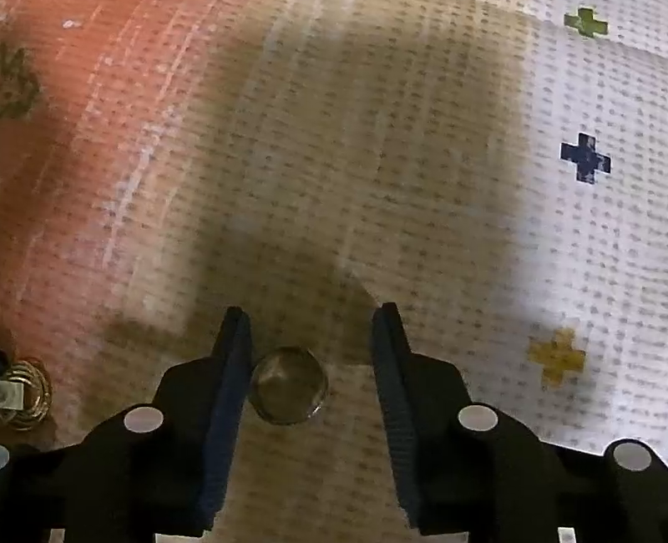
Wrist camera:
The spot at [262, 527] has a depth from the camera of 11.3 cm.
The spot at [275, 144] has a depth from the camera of 13.7 cm.
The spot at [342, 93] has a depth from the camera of 14.2 cm.
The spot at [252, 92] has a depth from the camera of 14.2 cm.
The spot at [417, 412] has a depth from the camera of 8.7 cm.
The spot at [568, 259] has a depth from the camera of 12.8 cm.
